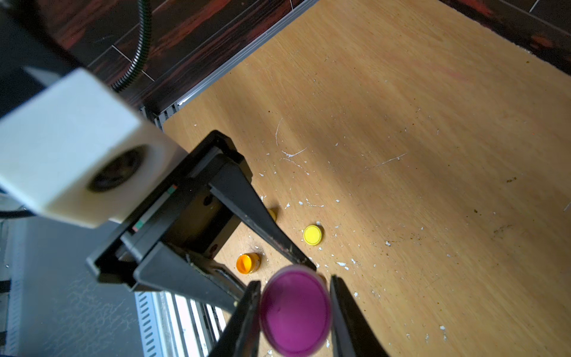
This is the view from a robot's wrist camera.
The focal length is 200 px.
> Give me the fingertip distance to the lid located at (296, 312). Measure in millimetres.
14 millimetres.
